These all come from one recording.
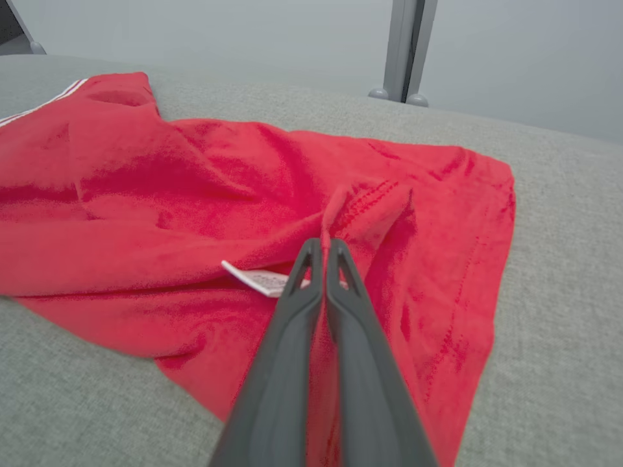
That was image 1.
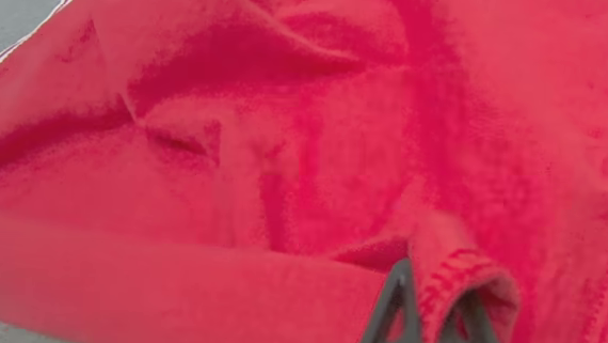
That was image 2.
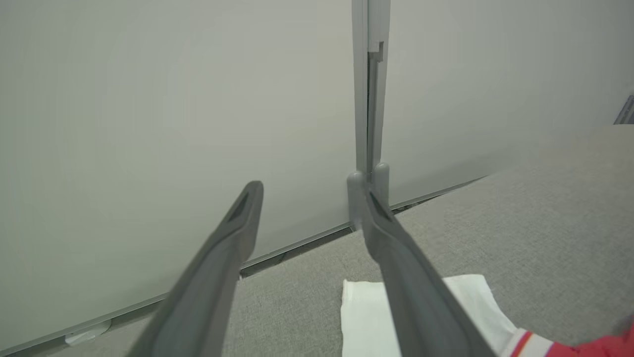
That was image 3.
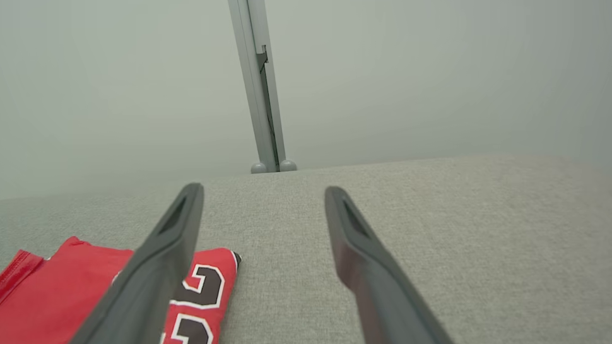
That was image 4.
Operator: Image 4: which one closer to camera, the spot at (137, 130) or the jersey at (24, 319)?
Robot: The jersey at (24, 319)
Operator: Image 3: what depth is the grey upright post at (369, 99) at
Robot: 46.2cm
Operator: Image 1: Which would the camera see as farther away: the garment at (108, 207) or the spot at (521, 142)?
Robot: The spot at (521, 142)
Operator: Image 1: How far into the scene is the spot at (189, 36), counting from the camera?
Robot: 65.5cm
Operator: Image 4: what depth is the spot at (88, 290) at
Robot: 19.7cm
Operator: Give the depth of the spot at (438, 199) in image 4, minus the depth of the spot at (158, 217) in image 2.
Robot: 11.6cm
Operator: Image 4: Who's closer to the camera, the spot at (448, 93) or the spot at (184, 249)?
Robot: The spot at (184, 249)
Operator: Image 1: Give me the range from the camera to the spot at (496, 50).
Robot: 45.1cm
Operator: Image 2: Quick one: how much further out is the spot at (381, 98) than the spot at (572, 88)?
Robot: 3.9cm
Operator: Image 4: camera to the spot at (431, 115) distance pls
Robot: 67.4cm
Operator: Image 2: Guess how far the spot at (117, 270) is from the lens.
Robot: 19.4cm
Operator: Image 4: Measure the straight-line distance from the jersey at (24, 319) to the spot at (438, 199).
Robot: 37.1cm
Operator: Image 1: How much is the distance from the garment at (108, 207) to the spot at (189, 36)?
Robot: 63.9cm
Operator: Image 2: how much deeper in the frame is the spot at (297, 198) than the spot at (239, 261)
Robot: 2.6cm
